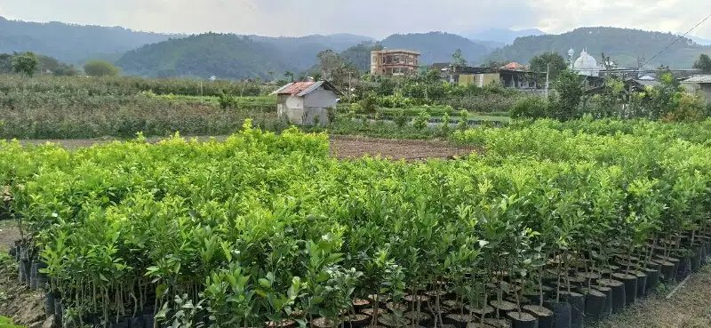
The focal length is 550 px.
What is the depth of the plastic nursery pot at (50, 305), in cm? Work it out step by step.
Edge pixels: (47, 292), (48, 316)
True size ~ 19.3 cm
Size in the image = sqrt((48 - 47)**2 + (316 - 292)**2) = 24 px
Distance from the camera = focal length * true size / size in the image = 550 * 19.3 / 24 = 442.3 cm
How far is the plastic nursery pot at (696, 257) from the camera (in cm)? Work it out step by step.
Edge pixels: (697, 246), (694, 271)
True size ~ 29.3 cm
Size in the image = sqrt((697 - 694)**2 + (271 - 246)**2) = 25 px
Distance from the camera = focal length * true size / size in the image = 550 * 29.3 / 25 = 644.6 cm
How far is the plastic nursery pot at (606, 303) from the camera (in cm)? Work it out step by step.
Edge pixels: (598, 285), (607, 316)
True size ~ 29.2 cm
Size in the image = sqrt((607 - 598)**2 + (316 - 285)**2) = 32 px
Distance from the camera = focal length * true size / size in the image = 550 * 29.2 / 32 = 501.9 cm
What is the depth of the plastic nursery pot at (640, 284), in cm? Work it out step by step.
Edge pixels: (639, 271), (643, 296)
True size ~ 25.4 cm
Size in the image = sqrt((643 - 639)**2 + (296 - 271)**2) = 25 px
Distance from the camera = focal length * true size / size in the image = 550 * 25.4 / 25 = 558.8 cm
